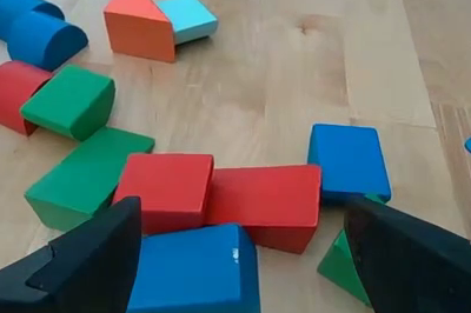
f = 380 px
To list the green cube at x=73, y=191 after the blue block at x=196, y=282 when naming things across the image from one edge to the other, which edge, left or right, do you begin at? -> Right
To stack the green cube at x=73, y=191 on top of the cyan block at x=193, y=19, which way across the picture must the green cube at x=73, y=191 be moved, right or left? -> Right
With two side-by-side cameras at this spot, which would have the smaller pixel offset between views: the blue block at x=196, y=282 or the cyan block at x=193, y=19? -> The cyan block
Would the green cube at x=73, y=191 need a longer hook than the cyan block at x=193, y=19 to pull it in to the camera? -> No
If this photo were flipped upside down, would the cyan block at x=193, y=19 appear below the blue block at x=196, y=282? -> Yes
If you rotated this photo by 180 degrees, would the green cube at x=73, y=191 be the lower of the two, compared with the cyan block at x=193, y=19? -> No
